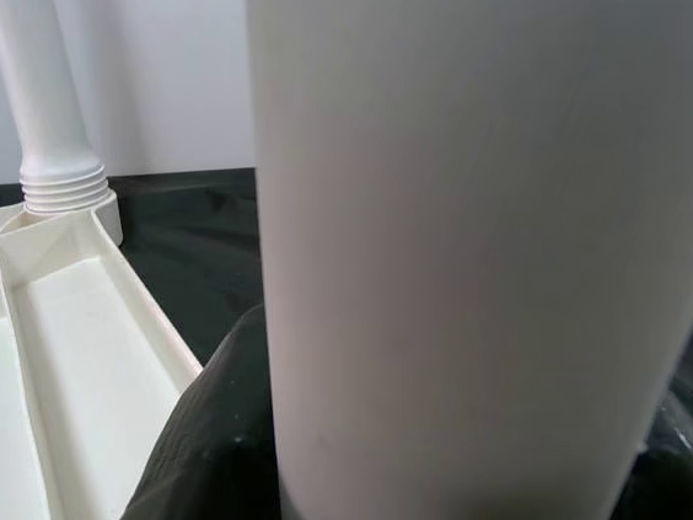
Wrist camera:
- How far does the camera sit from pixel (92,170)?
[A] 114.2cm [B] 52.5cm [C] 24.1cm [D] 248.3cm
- B
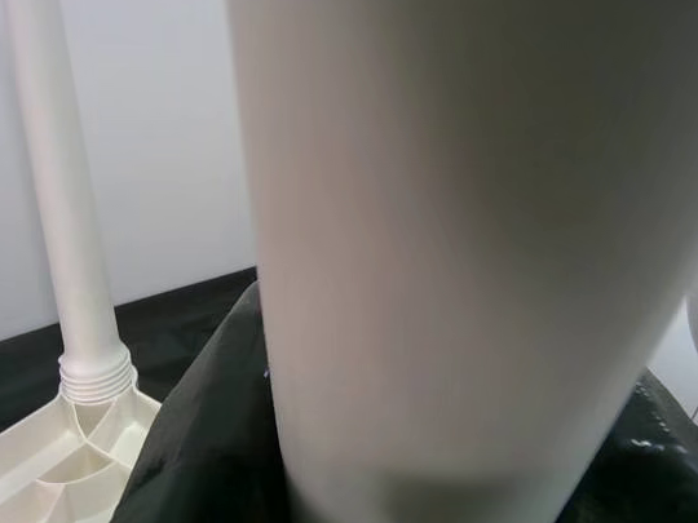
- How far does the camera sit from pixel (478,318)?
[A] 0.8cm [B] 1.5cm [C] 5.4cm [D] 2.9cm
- C
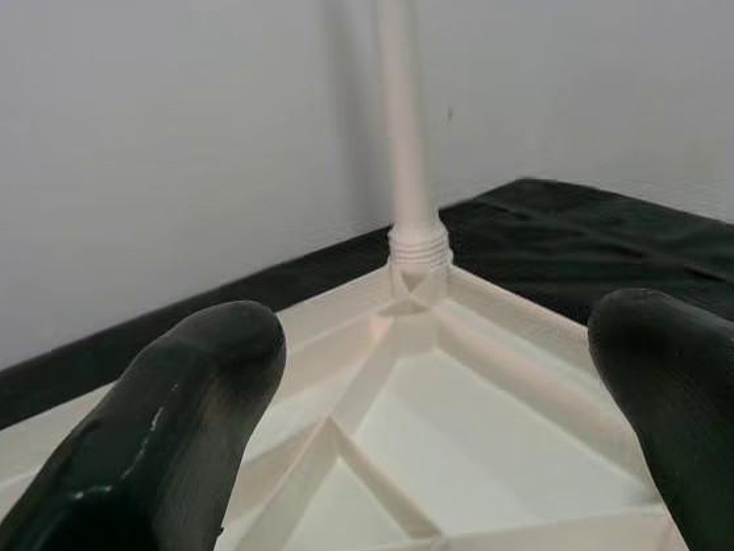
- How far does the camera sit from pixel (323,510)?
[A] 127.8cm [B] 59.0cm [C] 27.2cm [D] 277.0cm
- C
